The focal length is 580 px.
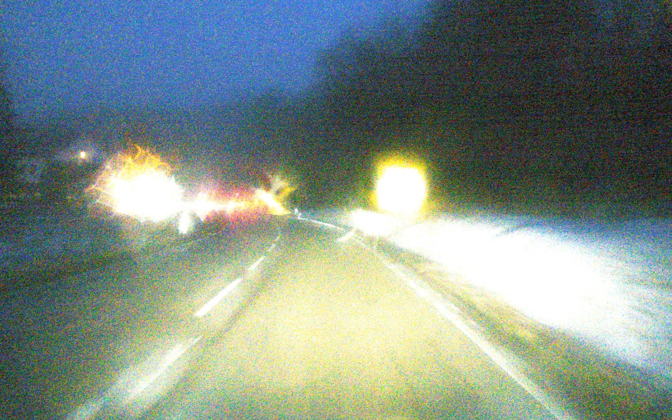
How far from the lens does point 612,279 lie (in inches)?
318

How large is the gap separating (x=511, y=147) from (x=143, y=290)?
15.5 meters

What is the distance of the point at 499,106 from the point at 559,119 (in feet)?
15.5

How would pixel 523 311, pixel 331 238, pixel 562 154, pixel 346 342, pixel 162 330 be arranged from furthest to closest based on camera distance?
pixel 331 238, pixel 562 154, pixel 523 311, pixel 162 330, pixel 346 342

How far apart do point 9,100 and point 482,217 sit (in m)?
59.2

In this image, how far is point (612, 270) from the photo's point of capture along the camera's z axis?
8.49m

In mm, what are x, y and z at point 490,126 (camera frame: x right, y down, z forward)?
(6483, -3333, 23981)

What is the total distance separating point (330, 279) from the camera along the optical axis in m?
12.4

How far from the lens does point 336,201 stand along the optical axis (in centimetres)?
2711

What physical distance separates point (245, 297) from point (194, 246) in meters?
18.6

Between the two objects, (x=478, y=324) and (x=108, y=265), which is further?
(x=108, y=265)

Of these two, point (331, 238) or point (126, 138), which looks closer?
point (331, 238)

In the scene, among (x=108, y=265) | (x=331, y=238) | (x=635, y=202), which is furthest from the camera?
(x=331, y=238)

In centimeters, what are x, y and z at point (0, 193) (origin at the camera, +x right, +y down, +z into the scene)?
(-4040, -185, 6975)

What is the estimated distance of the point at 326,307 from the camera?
8978mm

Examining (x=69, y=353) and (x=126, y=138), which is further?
(x=126, y=138)

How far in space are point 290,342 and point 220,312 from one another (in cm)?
220

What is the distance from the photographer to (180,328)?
730 cm

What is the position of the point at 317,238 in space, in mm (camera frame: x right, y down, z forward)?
(-886, 1295, 27195)

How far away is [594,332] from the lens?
6.85 m

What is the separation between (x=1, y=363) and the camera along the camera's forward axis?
5751mm

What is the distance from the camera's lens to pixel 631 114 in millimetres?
13532

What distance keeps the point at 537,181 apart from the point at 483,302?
10478mm
